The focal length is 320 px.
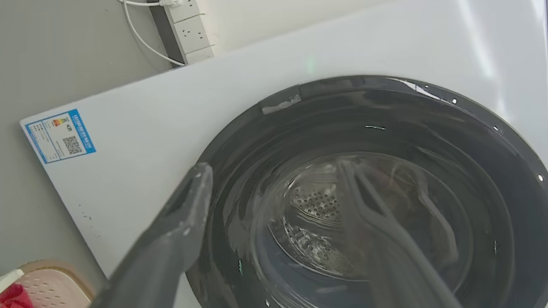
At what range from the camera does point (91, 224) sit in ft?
1.845

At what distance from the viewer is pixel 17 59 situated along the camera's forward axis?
53.9 centimetres

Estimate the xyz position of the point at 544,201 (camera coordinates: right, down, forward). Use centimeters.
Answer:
(32.1, 5.7, 36.3)

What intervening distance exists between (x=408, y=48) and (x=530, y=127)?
0.585 ft

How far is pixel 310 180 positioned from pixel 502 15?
0.291 m

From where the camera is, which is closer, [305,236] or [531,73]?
[531,73]

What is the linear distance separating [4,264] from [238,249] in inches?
13.30

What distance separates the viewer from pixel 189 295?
0.551 m

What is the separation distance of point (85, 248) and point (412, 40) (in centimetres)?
62.5

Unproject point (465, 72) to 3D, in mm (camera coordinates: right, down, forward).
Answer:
(215, -91, 348)

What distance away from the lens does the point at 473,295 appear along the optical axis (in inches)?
16.59

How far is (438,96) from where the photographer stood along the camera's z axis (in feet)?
1.124

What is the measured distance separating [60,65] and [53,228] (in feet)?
1.019

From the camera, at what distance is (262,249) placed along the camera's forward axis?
492 millimetres

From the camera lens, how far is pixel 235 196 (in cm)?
43.7

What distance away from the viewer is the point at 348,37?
364mm

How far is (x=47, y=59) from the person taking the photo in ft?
1.942

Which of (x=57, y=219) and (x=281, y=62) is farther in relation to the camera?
(x=57, y=219)

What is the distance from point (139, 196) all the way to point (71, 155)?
0.132 m

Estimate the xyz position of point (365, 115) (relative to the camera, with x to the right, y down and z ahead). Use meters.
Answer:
(0.103, -0.044, 0.356)
